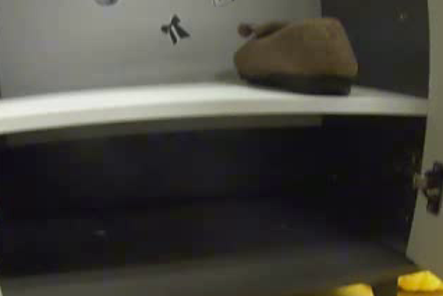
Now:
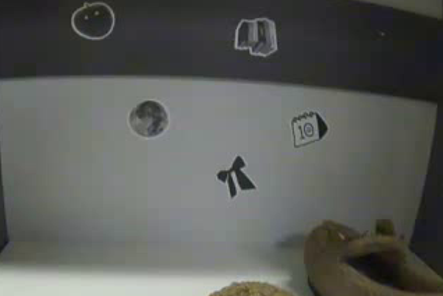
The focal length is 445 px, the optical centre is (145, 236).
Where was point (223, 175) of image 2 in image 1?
[165, 28]
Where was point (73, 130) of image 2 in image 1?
[50, 7]
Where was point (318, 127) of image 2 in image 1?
out of view
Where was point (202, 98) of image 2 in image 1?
out of view
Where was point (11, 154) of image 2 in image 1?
[4, 29]
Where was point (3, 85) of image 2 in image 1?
out of view
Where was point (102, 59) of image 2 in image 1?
out of view
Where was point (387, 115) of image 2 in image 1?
out of view
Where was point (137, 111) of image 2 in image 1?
out of view
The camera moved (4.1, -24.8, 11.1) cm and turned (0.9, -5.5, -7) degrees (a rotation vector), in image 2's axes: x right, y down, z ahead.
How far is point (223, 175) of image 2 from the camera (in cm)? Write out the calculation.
Match in image 1: (165, 28)
Lens distortion: too large to triangulate
Depth by eye ≈ 48.3 cm
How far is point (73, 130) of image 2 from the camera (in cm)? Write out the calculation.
Match in image 1: (50, 7)
Lens distortion: too large to triangulate
Depth by eye ≈ 46.0 cm
